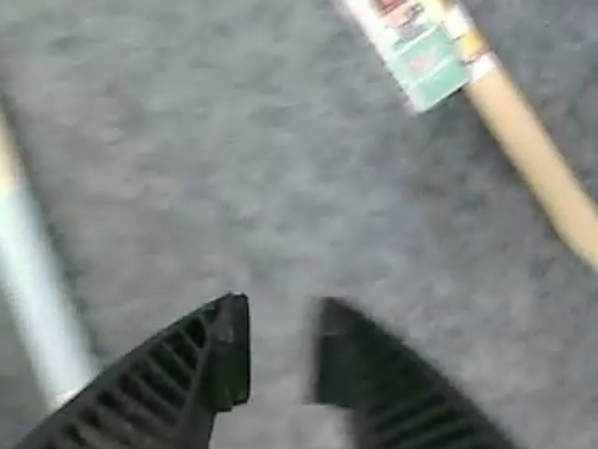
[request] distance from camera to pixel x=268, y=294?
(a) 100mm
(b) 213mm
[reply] (b) 213mm
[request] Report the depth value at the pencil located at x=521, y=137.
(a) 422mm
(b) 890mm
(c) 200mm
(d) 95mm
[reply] (c) 200mm
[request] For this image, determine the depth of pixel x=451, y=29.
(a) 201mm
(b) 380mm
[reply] (a) 201mm
